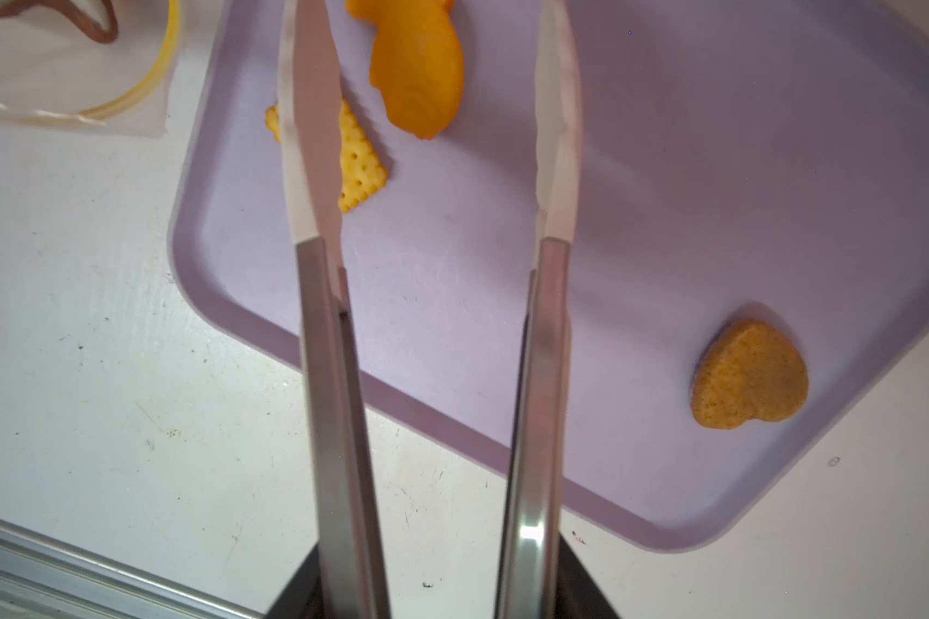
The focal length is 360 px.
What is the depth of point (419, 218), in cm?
16.9
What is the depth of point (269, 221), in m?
0.173
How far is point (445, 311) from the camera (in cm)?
18.2
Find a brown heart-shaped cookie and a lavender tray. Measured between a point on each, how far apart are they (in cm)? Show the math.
Brown heart-shaped cookie: pixel (751, 373), depth ≈ 17.2 cm
Lavender tray: pixel (781, 186), depth ≈ 15.7 cm
Offset in the image plane ≈ 7.7 cm
Depth offset = 17.2 - 15.7 = 1.5 cm
Straight-line distance = √(offset in the image plane² + depth offset²) = √(7.7² + 1.5²) = 7.8 cm
